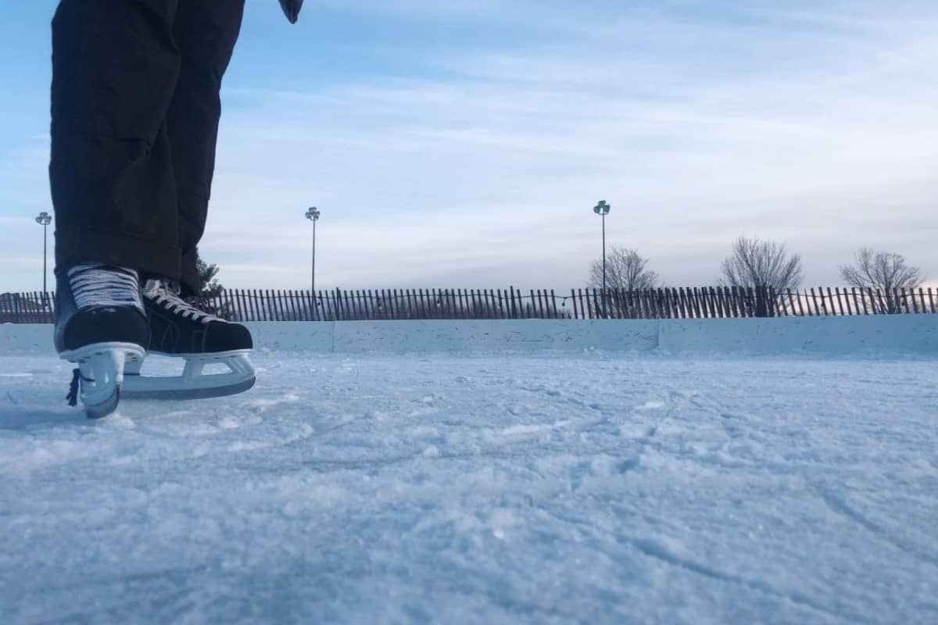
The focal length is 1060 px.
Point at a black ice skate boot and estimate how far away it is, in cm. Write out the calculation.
Pixel: (99, 330)
Opposite edges: (98, 263), (102, 415)
Apparent size = √((102 − 98)² + (415 − 263)²) = 152 px
True size ≈ 19.6 cm
Distance = focal length × true size / apparent size = 1060 × 19.6 / 152 = 136.7 cm
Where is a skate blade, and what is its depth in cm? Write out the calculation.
Pixel: (194, 379)
Opposite edges: (121, 391), (253, 369)
Apparent size = √((253 − 121)² + (391 − 369)²) = 134 px
True size ≈ 20.4 cm
Distance = focal length × true size / apparent size = 1060 × 20.4 / 134 = 161.4 cm
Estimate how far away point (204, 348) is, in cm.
156.2
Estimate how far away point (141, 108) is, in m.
1.44
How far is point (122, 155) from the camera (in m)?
1.42
